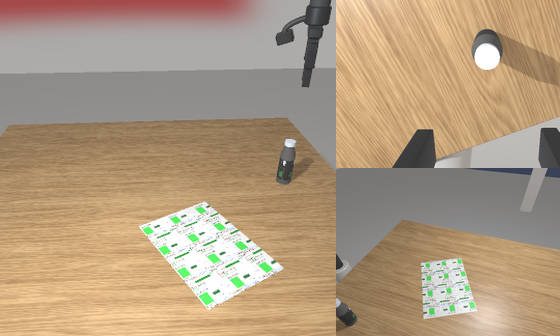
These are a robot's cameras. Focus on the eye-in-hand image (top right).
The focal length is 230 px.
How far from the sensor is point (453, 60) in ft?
1.372

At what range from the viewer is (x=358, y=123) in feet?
1.604

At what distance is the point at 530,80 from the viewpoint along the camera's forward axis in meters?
0.405

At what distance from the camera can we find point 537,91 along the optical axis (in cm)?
41.0

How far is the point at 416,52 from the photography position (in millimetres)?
424

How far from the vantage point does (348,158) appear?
0.520 m

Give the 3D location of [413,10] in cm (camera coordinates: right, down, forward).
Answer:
(-5.2, -11.9, 40.3)

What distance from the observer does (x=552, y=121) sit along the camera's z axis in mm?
1280

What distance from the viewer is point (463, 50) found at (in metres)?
0.410

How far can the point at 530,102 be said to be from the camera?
0.418m
